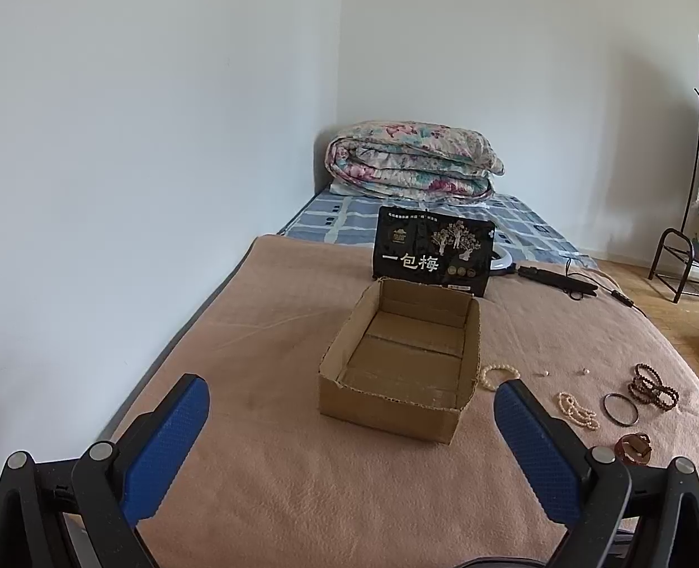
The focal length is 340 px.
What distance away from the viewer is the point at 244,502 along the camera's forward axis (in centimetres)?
27.5

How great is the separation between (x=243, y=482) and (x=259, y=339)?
0.789 ft

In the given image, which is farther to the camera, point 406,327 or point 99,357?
point 406,327

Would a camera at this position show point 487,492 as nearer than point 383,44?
Yes

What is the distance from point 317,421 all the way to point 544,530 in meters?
0.286

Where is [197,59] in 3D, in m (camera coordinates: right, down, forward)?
(-0.245, -0.360, 0.429)

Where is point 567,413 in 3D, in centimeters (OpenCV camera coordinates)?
(29.5, 17.6, 37.6)

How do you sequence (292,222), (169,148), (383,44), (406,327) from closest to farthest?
(169,148)
(406,327)
(292,222)
(383,44)

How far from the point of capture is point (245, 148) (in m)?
0.692

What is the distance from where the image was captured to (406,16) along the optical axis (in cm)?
140.4

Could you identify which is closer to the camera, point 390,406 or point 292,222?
point 390,406

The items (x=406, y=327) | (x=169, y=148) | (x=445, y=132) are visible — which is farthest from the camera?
(x=445, y=132)

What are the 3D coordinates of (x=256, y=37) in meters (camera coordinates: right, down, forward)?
(-0.209, -0.553, 0.611)

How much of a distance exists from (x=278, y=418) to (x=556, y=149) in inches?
79.00

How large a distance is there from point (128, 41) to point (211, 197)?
0.337 m

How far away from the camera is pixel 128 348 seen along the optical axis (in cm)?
38.8

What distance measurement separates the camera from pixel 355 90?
1.632m

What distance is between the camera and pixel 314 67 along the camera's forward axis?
112.2cm

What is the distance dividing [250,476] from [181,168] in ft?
1.446

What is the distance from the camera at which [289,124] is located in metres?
0.957

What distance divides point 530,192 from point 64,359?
2106 mm

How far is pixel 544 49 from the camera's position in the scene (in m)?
1.359

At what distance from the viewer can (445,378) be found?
443 mm
